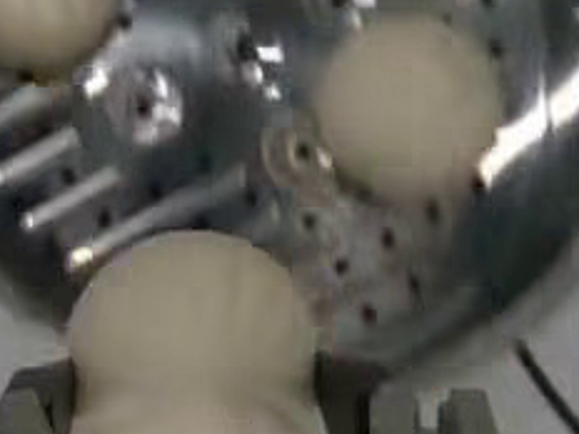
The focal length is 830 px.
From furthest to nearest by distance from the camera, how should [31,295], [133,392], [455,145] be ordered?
[455,145]
[31,295]
[133,392]

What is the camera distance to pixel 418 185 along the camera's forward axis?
13.36 inches

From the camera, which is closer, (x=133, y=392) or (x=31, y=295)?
(x=133, y=392)

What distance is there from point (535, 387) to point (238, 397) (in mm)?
347

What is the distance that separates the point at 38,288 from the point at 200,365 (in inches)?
3.83

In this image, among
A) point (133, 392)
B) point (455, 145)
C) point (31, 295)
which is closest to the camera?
point (133, 392)

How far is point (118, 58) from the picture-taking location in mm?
348

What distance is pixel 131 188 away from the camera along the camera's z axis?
0.342 metres

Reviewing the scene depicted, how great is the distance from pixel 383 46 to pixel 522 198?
83 millimetres

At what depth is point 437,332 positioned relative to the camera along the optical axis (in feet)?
1.072

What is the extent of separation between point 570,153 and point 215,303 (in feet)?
0.574

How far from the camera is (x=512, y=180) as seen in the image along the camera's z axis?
0.353 meters

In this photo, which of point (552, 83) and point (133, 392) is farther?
point (552, 83)

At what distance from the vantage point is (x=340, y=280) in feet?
1.163

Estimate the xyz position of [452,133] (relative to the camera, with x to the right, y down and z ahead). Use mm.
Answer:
(61, -32, 326)

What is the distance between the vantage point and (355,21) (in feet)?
1.196

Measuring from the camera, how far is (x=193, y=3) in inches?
14.09

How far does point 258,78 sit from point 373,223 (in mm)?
79

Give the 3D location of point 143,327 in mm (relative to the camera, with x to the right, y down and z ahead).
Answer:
(-42, 31, 230)

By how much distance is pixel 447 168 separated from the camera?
1.094ft

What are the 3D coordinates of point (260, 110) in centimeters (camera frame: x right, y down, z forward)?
(-1.3, -4.6, 35.6)

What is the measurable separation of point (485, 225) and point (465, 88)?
5.9 centimetres
